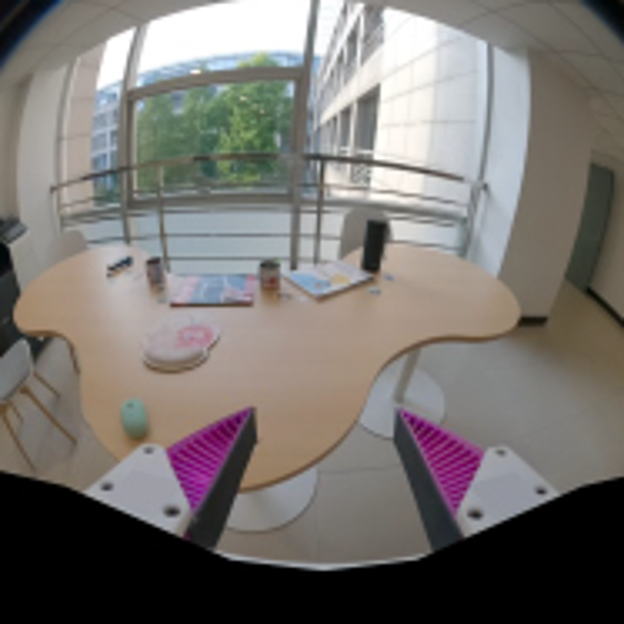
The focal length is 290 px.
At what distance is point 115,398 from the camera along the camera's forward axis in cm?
53.5

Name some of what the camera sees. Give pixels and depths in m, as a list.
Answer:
- wooden table [318, 352]: 0.739 m

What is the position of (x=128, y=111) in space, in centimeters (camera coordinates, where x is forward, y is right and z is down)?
(163.2, -160.6, -169.3)

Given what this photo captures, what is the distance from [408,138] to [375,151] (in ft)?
1.724

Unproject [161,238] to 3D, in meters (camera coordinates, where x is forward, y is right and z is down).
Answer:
(2.198, -1.284, -0.616)

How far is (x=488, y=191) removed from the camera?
2.008 metres

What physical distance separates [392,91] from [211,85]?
5.576ft

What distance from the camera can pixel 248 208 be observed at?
7.211 ft

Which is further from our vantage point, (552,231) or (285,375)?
(552,231)

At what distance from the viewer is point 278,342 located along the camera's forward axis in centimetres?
76.3

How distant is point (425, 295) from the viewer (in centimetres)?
103.1

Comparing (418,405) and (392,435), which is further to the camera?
(418,405)

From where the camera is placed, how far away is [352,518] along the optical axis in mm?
995

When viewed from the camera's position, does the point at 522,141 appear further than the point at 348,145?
No

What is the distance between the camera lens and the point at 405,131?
7.717 feet

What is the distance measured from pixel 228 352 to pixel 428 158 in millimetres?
2688

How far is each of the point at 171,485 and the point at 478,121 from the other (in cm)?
293.2

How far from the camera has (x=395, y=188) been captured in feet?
7.211
